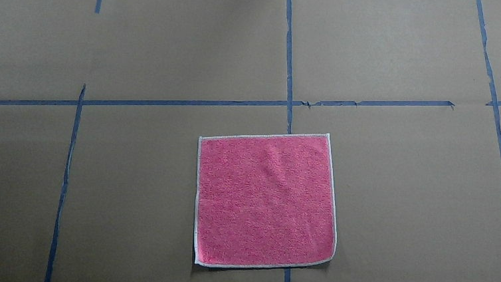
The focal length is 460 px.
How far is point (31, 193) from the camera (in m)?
0.827
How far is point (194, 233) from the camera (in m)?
0.806
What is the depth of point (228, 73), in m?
0.921
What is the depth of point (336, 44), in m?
0.945
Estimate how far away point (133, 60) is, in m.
0.929
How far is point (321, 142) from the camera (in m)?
0.868
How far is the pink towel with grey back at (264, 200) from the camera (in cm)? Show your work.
True size ≈ 23.9 cm
Endpoints: (262, 135), (265, 266)
Size in pixels = √((265 - 262)² + (266 - 135)²) = 131 px
Depth = focal length · true size / size in pixels = 460 · 23.9 / 131 = 83.9 cm
